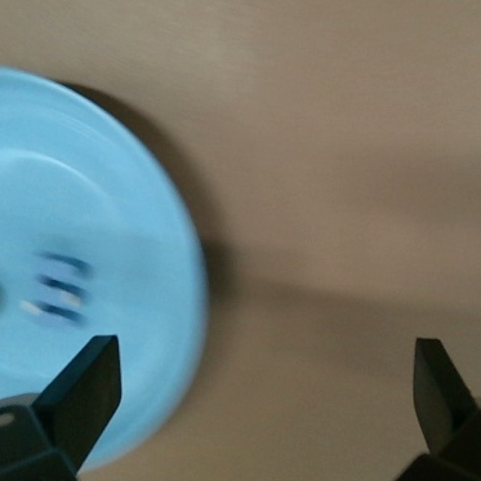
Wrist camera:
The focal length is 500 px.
| the blue plate at pixel (x=14, y=183) offset from fingertips along pointing direction | 8.7 cm |
| the blue plate at pixel (x=14, y=183) left or right of hand | left |
| Up/down (gripper camera) from the tool axis to the blue plate at pixel (x=14, y=183) | up |
